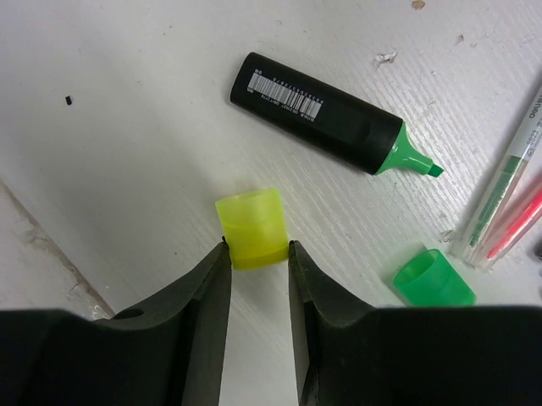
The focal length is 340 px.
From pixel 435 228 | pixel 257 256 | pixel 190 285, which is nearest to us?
pixel 190 285

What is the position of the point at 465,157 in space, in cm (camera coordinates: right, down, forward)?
(9.2, -2.3, 15.8)

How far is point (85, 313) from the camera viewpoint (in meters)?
0.171

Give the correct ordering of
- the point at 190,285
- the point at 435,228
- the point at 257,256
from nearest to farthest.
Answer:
the point at 190,285 < the point at 257,256 < the point at 435,228

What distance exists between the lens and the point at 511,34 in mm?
149

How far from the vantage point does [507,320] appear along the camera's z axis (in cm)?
3.3

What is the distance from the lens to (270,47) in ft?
0.496

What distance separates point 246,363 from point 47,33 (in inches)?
7.34

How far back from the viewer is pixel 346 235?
0.164m

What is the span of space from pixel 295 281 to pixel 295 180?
2.64 inches

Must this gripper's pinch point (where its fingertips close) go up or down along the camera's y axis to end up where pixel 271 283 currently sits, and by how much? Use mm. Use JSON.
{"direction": "down", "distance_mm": 20}

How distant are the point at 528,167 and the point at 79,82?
0.702 feet

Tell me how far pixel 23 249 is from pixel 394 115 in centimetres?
18.9

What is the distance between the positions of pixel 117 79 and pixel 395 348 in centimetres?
16.5

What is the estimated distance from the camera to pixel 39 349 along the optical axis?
31 millimetres

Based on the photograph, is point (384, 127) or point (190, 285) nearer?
point (190, 285)

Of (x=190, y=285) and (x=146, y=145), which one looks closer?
(x=190, y=285)

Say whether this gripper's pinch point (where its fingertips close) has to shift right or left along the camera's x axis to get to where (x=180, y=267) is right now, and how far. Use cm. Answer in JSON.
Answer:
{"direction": "left", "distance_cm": 4.1}

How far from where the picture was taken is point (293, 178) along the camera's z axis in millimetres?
160

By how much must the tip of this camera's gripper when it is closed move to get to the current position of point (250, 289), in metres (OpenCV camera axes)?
(-0.006, 0.023, 0.020)

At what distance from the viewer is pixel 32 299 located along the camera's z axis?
170mm

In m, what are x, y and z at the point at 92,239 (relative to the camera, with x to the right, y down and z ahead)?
(-0.090, 0.017, 0.166)

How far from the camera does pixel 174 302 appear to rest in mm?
82

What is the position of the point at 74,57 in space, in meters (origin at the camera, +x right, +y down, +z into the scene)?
(-0.092, -0.068, 0.153)

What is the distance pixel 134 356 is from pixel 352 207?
0.425 ft

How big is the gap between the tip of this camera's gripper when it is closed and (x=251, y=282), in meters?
0.028

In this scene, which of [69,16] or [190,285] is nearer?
[190,285]
